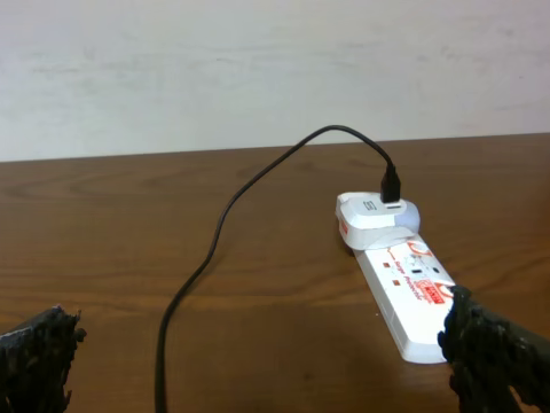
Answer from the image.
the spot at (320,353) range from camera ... 282 millimeters.
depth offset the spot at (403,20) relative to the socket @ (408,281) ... 234 millimeters.
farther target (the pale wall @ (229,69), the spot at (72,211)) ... The pale wall @ (229,69).
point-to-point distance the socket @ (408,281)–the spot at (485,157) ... 345 millimeters.
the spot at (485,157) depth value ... 563 millimeters.
